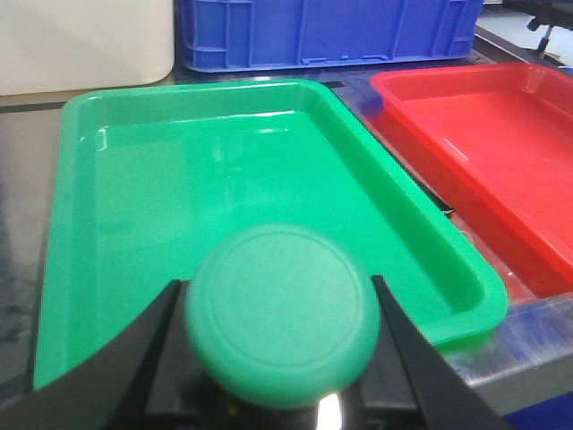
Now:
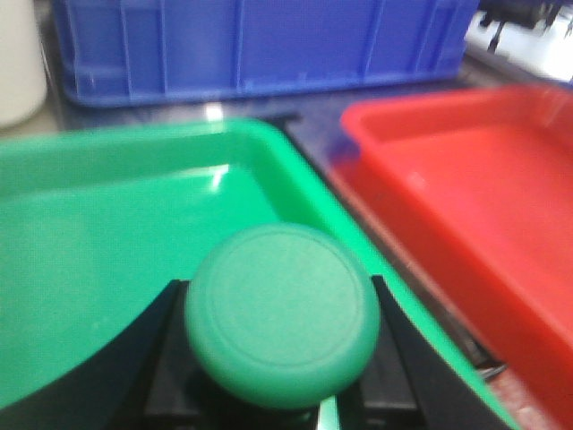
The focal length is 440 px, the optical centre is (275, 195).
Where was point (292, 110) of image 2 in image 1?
[337, 80]
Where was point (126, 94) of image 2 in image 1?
[224, 66]
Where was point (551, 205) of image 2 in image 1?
[516, 141]
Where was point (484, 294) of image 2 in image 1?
[450, 177]
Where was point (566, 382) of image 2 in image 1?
[488, 214]
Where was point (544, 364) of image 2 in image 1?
[477, 207]
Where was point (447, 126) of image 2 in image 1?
[450, 92]
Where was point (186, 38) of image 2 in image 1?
[266, 27]
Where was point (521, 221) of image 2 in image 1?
[490, 149]
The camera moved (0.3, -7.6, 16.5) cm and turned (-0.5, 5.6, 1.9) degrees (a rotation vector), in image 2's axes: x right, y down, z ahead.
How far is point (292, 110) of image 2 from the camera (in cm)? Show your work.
In image 1: (337, 80)
Lens distortion: small
Corrected for the turn = (337, 80) rotated by (0.5, -5.6, -1.9) degrees = (290, 76)
Shift in y = 76 - 110 = -34 px
Pixels from centre = 76 - 195 = -119 px
Depth = (focal length × move down - pixels from centre × move ahead) / shift = (440 × (-7.6) - (-119) × 16.5) / (-34) = (-3344 - (-1963.5)) / (-34) = -1380.5 / (-34) = 40.6 cm
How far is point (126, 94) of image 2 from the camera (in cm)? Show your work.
In image 1: (224, 66)
Lens distortion: small
Corrected for the turn = (224, 66) rotated by (0.5, -5.6, -1.9) degrees = (175, 62)
Shift in x = 175 - 126 = 49 px
Pixels from centre = 175 - 275 = -100 px
Depth = (focal length × move right - pixels from centre × move ahead) / shift = (440 × 0.3 - (-100) × 16.5) / 49 = (132 - (-1650)) / 49 = 1782 / 49 = 36.4 cm
